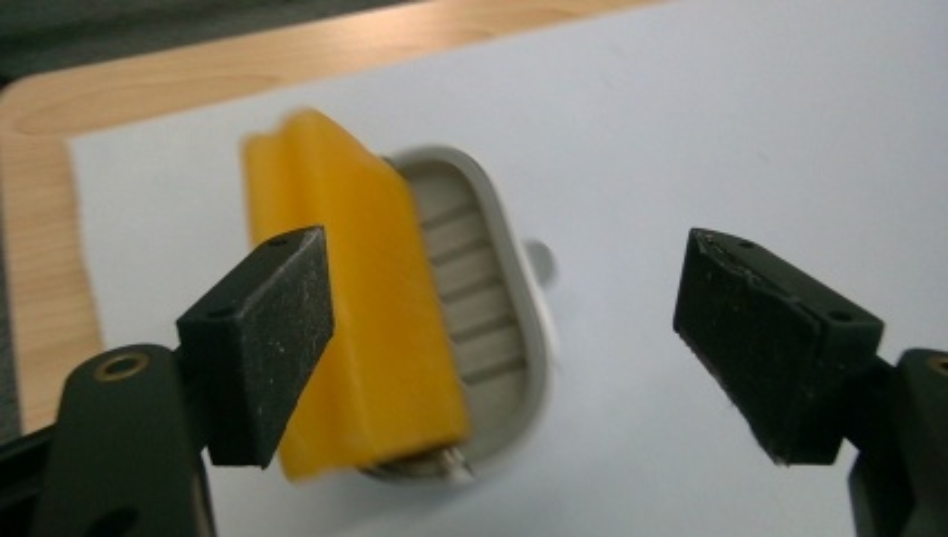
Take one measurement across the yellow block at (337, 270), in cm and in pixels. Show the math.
Actual span ~ 11.3 cm
Endpoints: (302, 112), (380, 461)
Span in pixels = sqrt((380 - 302)**2 + (461 - 112)**2) = 358 px
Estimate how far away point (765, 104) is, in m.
0.305
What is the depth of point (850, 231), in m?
0.275
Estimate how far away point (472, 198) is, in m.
0.207
